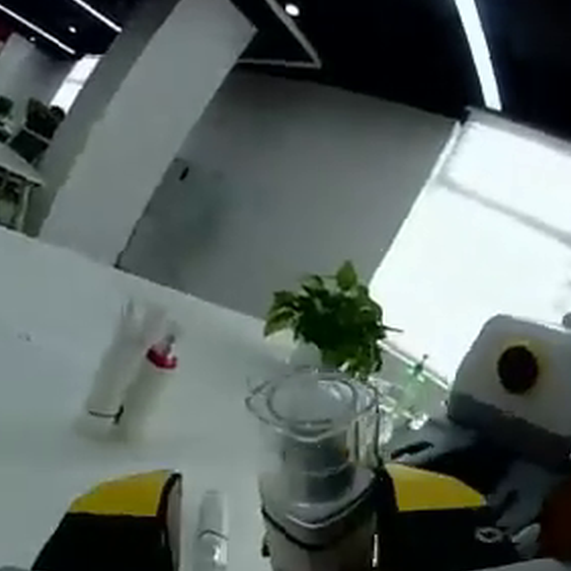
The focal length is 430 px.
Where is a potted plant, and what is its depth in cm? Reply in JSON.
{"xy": [331, 312], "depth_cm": 121.6}
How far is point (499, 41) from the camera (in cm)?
207.9
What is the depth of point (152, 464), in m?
0.483
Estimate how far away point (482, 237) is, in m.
2.478
